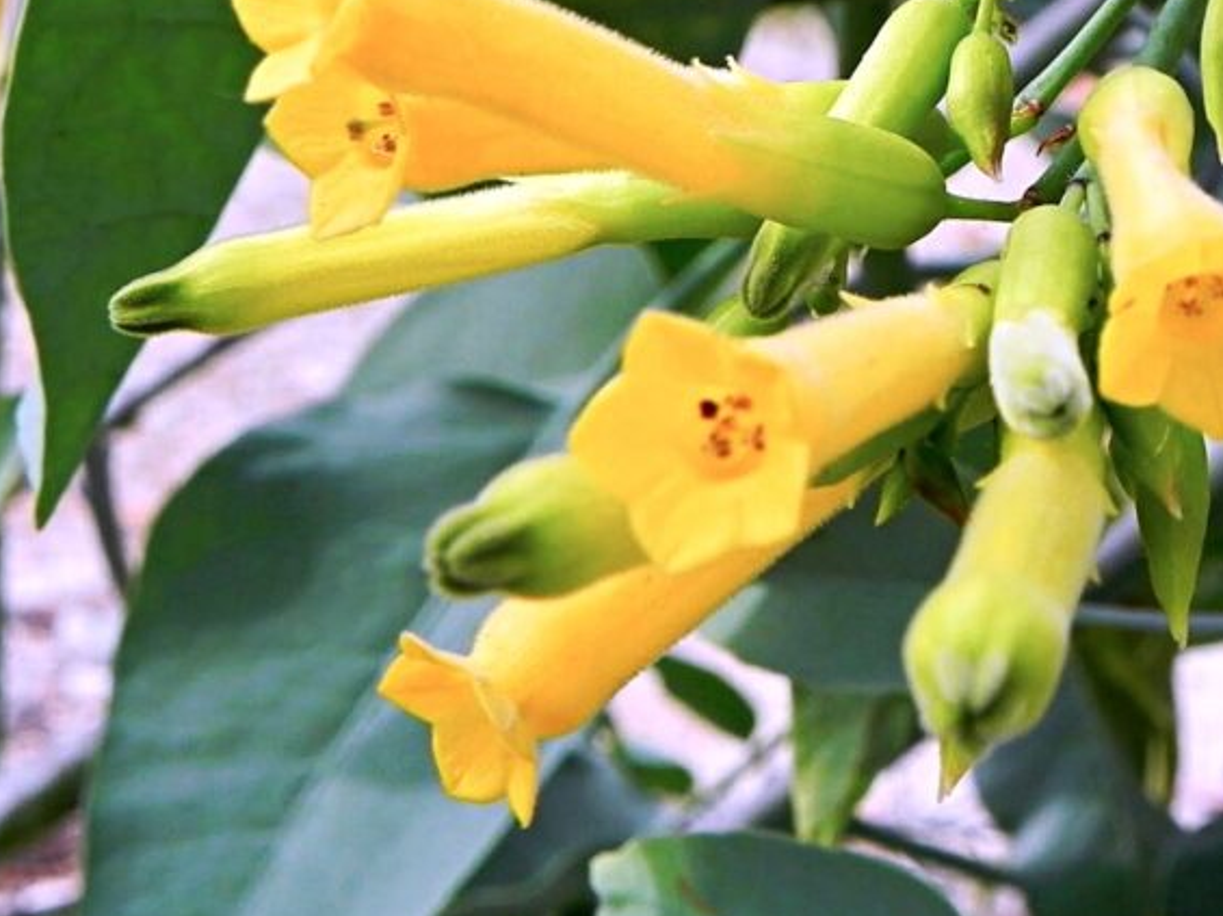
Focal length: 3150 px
Question: Find the distance between the green flower bud at (1009, 596) and the camera.
a. 16.6cm b. 30.6cm
Answer: a. 16.6cm

Question: The elongated flower tube at (563, 79): more than 13cm from the lens or not?
a. No b. Yes
Answer: b. Yes

Question: Find the distance between the pale green bud at (531, 535) and the camera.
a. 16.4cm b. 8.6cm
Answer: a. 16.4cm

